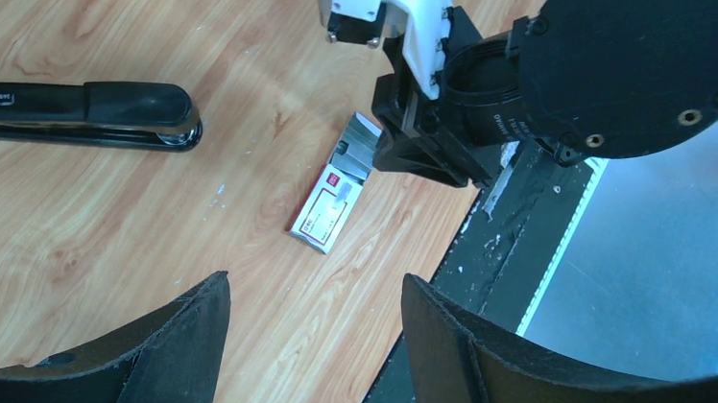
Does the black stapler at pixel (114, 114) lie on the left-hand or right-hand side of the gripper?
left
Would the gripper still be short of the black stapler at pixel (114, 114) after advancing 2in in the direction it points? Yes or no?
yes
